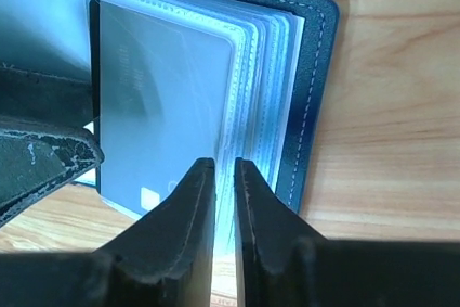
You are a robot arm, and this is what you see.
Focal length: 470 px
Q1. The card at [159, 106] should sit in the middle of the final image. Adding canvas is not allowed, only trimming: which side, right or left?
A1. Right.

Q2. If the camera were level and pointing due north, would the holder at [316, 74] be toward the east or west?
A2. East.

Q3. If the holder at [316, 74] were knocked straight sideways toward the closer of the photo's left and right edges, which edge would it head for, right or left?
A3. Right.

